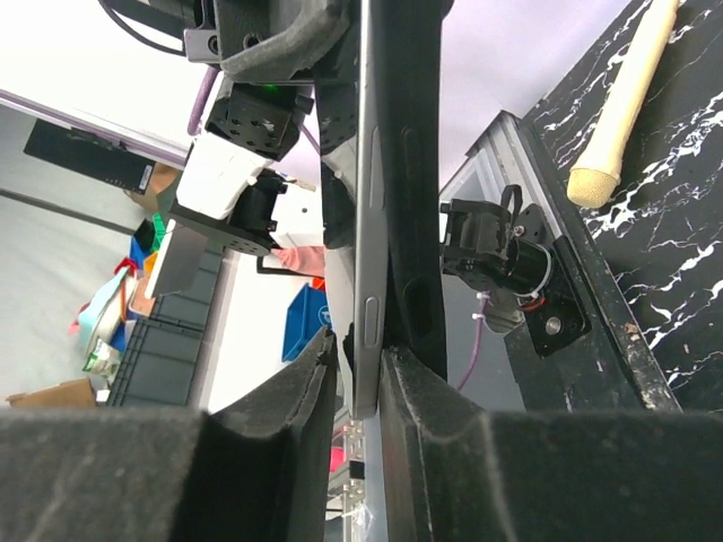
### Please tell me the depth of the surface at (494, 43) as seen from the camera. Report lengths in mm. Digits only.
618

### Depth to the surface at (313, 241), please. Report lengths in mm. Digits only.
500

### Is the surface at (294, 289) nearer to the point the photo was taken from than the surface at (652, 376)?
No

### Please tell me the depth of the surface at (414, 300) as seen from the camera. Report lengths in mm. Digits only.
103

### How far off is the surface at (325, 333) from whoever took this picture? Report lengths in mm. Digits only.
132

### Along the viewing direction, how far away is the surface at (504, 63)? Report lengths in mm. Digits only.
641

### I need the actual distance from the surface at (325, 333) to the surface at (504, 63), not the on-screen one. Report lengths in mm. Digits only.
642

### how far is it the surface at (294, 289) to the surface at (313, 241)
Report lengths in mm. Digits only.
2446

